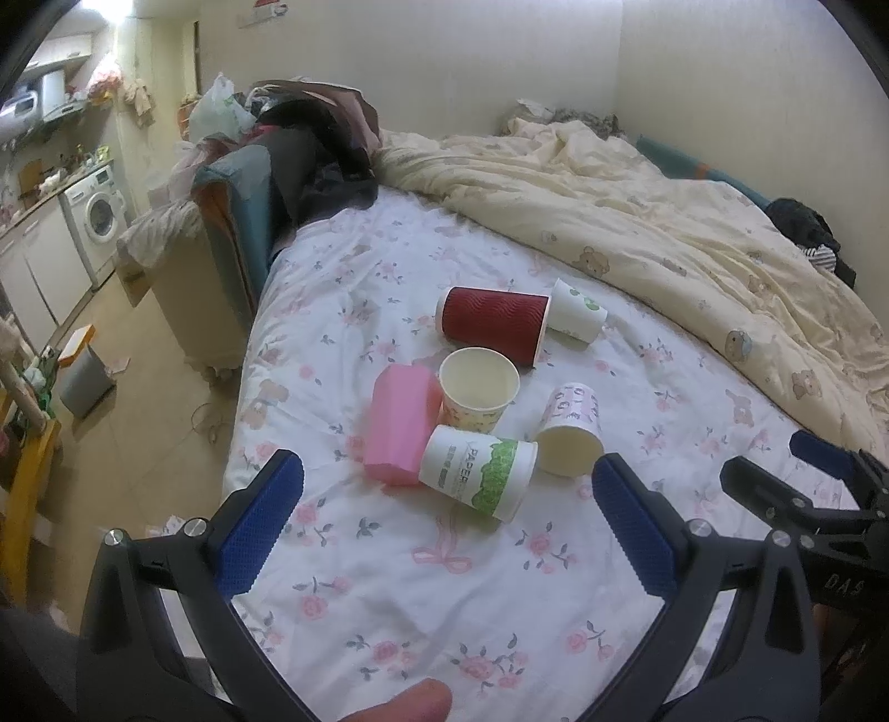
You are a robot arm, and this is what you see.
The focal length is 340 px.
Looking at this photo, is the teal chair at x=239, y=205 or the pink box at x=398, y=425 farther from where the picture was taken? teal chair
